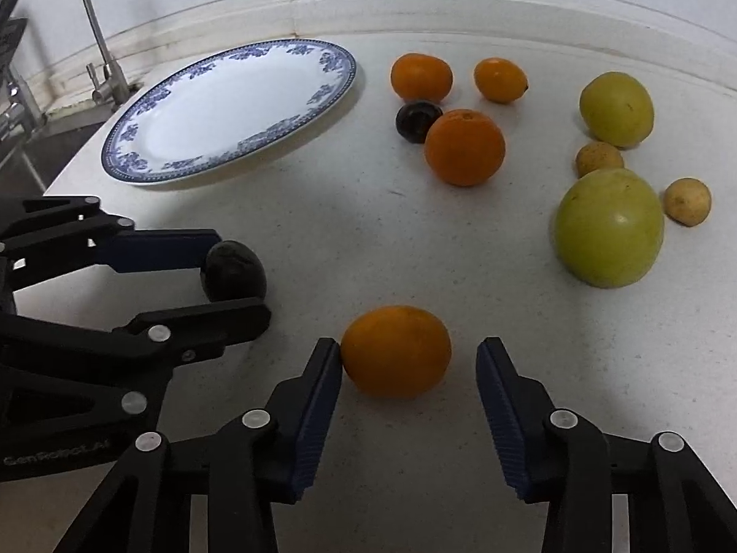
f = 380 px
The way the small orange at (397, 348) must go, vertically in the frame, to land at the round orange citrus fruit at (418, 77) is up.
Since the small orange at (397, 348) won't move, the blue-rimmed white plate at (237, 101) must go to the right in the image to meet it.
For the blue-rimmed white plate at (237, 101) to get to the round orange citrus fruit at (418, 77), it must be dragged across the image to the right.
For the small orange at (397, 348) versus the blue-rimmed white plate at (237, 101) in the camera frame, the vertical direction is down.
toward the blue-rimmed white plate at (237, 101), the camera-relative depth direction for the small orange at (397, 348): farther
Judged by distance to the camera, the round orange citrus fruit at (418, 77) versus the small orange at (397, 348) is farther.
